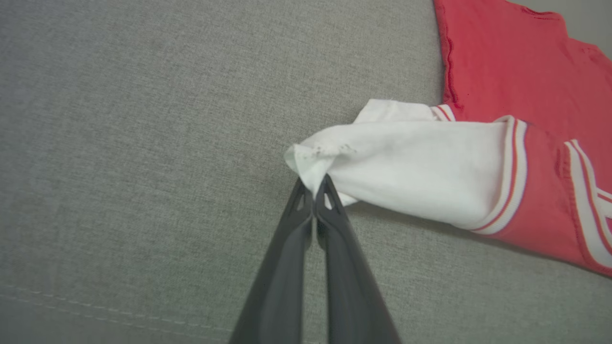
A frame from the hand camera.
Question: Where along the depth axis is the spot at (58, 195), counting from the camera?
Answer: The depth is 11.0 cm.

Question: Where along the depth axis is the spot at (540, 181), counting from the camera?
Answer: The depth is 12.9 cm.

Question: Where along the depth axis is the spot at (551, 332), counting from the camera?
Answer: The depth is 14.4 cm.

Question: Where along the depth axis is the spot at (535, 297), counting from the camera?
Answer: The depth is 14.9 cm.

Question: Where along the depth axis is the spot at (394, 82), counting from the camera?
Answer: The depth is 17.8 cm.

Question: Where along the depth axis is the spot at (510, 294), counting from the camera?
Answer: The depth is 14.6 cm.

